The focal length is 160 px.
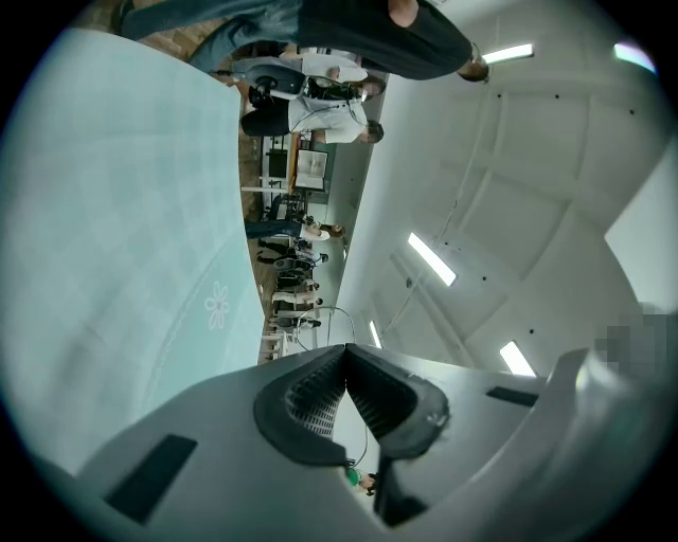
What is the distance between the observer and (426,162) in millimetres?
2862

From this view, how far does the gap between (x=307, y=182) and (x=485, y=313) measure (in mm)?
3275

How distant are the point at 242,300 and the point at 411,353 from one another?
3.93 m

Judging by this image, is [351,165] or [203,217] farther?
[351,165]

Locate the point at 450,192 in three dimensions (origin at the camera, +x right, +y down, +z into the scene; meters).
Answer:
(2.192, -1.536, 2.656)

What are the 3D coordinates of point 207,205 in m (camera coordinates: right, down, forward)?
(-0.344, -0.161, 0.324)

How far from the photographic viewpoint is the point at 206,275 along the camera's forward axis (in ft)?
1.14

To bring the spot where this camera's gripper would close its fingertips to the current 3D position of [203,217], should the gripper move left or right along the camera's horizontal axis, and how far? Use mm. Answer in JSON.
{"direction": "left", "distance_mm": 351}

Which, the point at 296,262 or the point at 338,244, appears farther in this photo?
the point at 338,244

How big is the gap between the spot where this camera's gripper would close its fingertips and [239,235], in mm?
643

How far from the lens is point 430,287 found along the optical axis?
303.6 centimetres

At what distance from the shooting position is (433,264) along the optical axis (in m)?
2.04

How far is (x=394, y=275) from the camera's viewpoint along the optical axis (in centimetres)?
412.3

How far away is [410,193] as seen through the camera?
10.707ft

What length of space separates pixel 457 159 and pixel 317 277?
5.15 meters

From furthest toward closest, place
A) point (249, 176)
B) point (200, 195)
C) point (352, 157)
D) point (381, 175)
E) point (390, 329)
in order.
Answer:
point (352, 157) > point (390, 329) > point (381, 175) > point (249, 176) > point (200, 195)

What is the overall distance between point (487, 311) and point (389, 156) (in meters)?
3.33

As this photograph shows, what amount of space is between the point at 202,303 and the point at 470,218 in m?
3.45

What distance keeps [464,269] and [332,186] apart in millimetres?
5521

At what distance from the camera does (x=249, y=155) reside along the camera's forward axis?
78.91 inches

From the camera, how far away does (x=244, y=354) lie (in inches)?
23.42

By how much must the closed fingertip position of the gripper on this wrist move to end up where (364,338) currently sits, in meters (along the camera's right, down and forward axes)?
(0.819, 2.385, 5.169)

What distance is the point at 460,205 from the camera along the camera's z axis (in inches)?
98.71

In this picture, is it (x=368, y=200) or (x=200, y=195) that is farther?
(x=368, y=200)

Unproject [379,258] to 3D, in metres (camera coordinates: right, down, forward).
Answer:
(1.040, -0.264, 4.235)

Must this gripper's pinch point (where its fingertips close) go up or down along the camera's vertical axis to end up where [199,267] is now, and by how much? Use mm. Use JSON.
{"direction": "up", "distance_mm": 57}

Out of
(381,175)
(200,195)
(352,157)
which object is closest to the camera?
(200,195)
